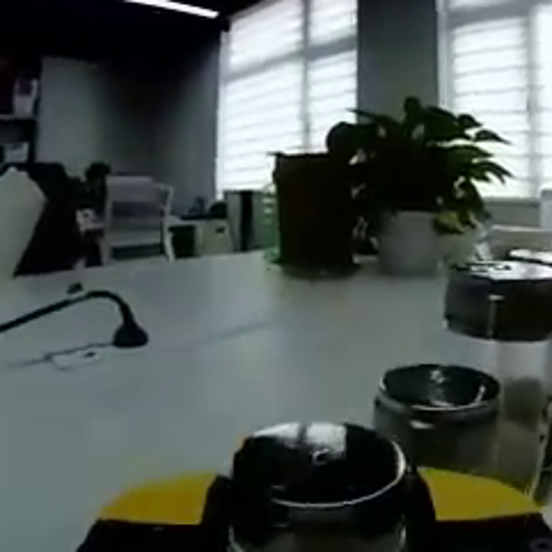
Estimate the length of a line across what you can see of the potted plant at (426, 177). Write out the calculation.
Real size ≈ 30.3 cm
Edge pixels: (356, 207), (490, 152)
Size in pixels = √((490 - 356)² + (207 - 152)²) = 145 px
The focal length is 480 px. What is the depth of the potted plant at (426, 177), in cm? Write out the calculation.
Distance from the camera = focal length · real size / size in pixels = 480 · 30.3 / 145 = 100.3 cm
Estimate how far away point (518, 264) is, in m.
0.213
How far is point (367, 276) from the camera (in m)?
0.959
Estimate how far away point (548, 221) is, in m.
1.766
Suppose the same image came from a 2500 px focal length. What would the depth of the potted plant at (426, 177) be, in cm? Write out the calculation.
Distance from the camera = focal length · real size / size in pixels = 2500 · 30.3 / 145 = 522.4 cm
